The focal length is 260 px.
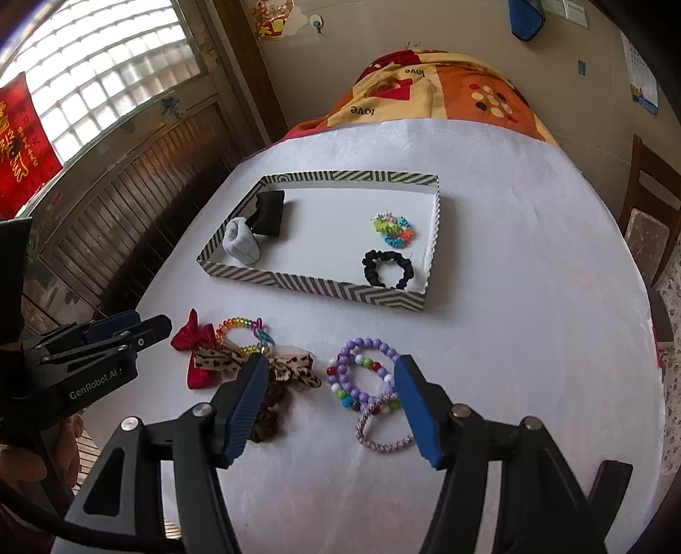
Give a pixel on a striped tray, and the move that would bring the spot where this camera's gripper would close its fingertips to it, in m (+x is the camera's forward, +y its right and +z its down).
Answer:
(315, 290), offset (0.178, -0.017, -0.037)

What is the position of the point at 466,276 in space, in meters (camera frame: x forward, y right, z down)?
(0.282, 0.165, -0.017)

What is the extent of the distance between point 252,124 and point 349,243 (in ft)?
2.24

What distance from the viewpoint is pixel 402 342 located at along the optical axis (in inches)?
10.12

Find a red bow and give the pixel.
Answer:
(200,341)

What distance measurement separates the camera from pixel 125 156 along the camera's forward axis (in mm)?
378

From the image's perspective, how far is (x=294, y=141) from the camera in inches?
20.10

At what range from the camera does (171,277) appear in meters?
0.41

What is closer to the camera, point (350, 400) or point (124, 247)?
point (350, 400)

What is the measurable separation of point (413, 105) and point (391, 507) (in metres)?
0.65

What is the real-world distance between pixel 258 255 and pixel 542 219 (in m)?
0.45

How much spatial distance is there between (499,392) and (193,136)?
2.667 ft

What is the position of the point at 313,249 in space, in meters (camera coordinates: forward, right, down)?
(0.363, -0.021, -0.058)

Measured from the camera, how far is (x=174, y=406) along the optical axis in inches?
10.52

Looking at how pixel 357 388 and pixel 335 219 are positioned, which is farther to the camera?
pixel 335 219

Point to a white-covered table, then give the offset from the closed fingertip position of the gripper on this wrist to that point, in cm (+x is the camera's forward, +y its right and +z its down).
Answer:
(510,264), offset (14.6, 23.3, -7.1)

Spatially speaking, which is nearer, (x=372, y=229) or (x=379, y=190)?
(x=372, y=229)

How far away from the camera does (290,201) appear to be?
1.478 feet

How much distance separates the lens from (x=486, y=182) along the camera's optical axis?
1.179ft

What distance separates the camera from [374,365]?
0.796 ft
